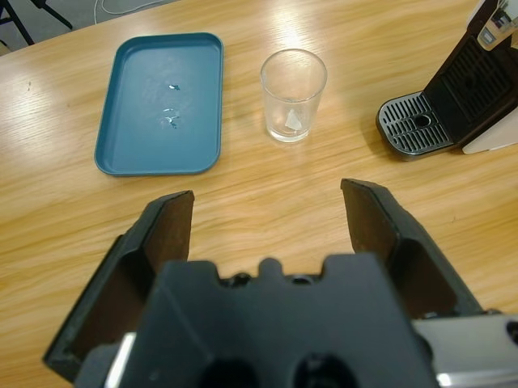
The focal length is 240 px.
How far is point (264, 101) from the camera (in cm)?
28.2
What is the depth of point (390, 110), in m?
0.308
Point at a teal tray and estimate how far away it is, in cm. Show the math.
Position in the image: (162, 100)
Edges: (104, 104), (222, 104)
Size in the image = 222 - 104 = 118 px
Physical size: about 17.2 cm
Depth = focal length * physical size / size in the image = 240 * 17.2 / 118 = 35.0 cm
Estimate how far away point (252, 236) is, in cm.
29.6
